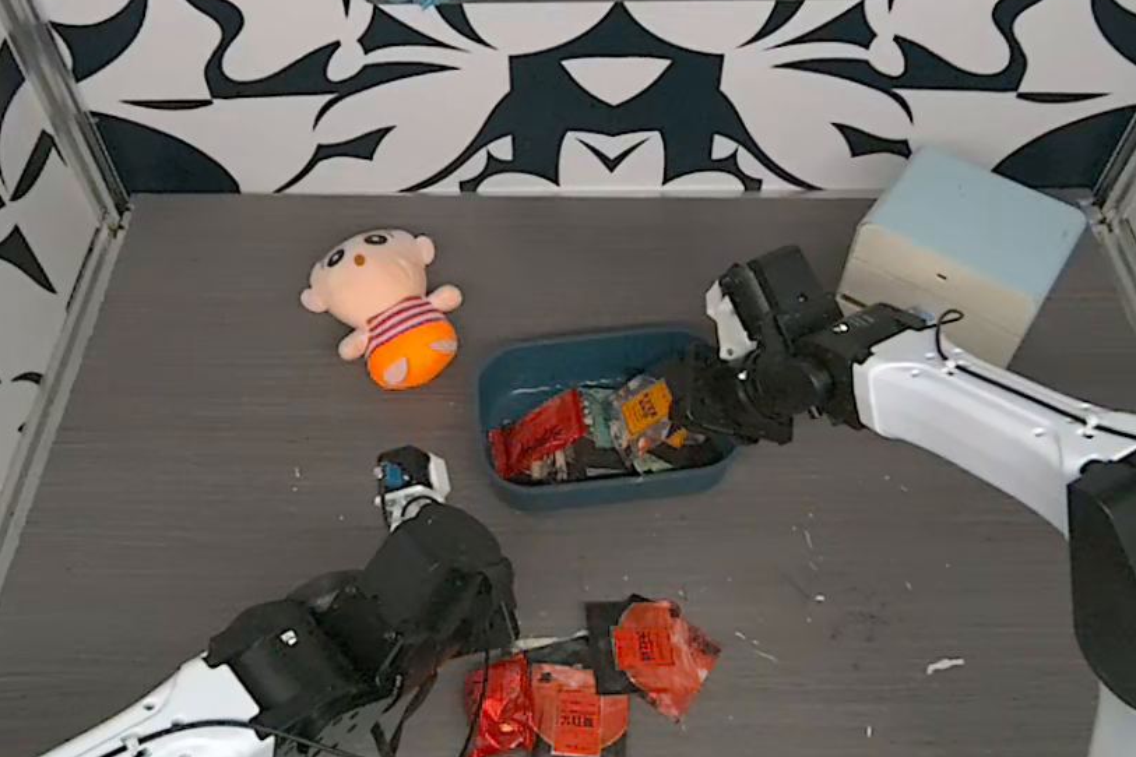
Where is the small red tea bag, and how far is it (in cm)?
(534, 446), 98.4 cm
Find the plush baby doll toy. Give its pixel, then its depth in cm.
(375, 280), 104.7 cm
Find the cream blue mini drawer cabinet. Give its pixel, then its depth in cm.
(988, 247), 100.7 cm
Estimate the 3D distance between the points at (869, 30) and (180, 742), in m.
0.926
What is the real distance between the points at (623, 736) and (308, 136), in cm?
72.8
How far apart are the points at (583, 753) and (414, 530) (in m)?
0.335
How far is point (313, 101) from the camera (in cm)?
116.7
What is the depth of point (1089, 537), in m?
0.509
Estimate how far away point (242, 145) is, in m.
1.202
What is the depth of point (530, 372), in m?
1.025
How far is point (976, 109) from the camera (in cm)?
118.2
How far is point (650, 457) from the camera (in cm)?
96.2
